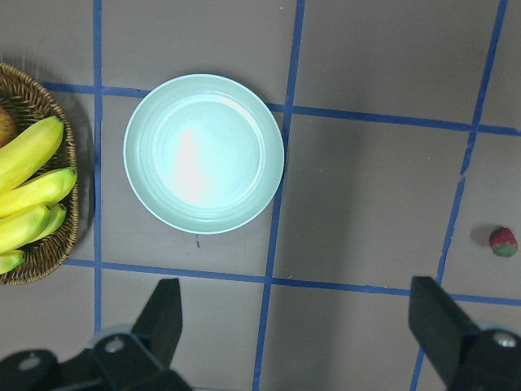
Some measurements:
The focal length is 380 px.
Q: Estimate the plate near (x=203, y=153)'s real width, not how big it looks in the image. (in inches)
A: The plate near (x=203, y=153): about 7.7 inches.
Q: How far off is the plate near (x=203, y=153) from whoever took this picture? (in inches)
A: Around 18.8 inches.
